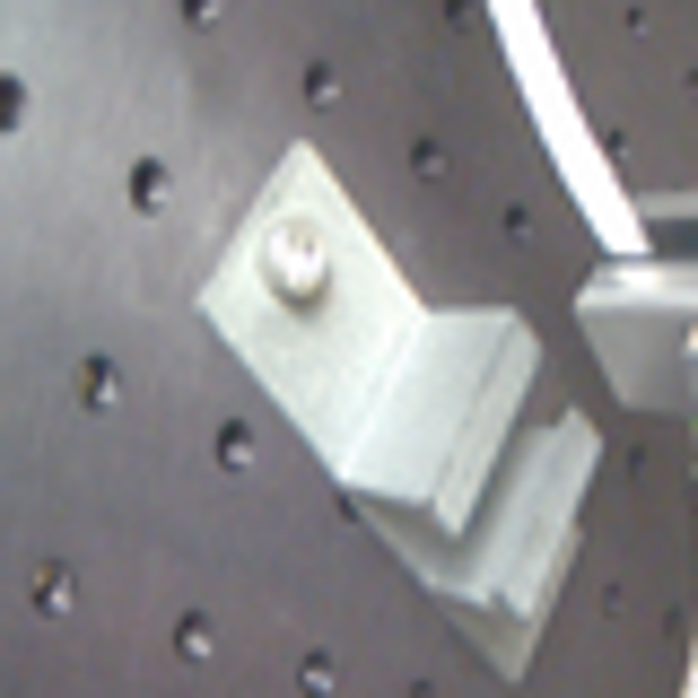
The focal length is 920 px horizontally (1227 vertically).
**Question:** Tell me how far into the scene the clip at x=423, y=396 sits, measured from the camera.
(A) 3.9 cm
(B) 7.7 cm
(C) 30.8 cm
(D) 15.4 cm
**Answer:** D

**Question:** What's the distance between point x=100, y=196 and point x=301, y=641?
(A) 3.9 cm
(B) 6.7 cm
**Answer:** B

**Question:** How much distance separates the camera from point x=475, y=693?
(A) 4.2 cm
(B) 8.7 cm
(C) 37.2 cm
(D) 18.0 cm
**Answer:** D

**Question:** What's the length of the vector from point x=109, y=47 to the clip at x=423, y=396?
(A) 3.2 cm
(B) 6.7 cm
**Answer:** B

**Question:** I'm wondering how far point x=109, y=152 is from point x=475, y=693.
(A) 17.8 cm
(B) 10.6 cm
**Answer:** B

